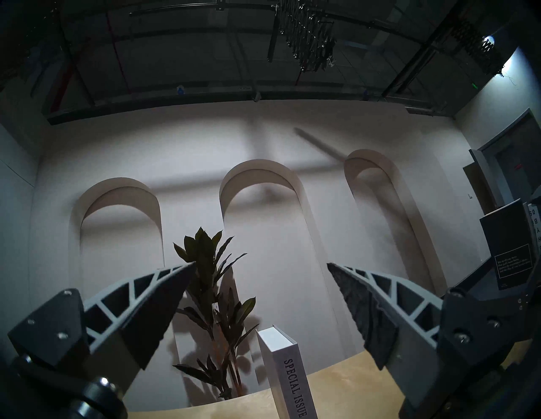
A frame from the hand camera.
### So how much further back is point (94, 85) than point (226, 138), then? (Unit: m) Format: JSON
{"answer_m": 0.95}

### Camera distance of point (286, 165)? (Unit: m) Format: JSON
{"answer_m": 2.01}

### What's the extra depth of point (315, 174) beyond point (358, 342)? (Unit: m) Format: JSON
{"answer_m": 0.52}

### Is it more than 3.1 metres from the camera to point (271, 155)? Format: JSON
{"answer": false}

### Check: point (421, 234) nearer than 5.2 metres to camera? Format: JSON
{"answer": true}

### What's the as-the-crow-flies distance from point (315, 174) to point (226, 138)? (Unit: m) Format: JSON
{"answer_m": 0.95}

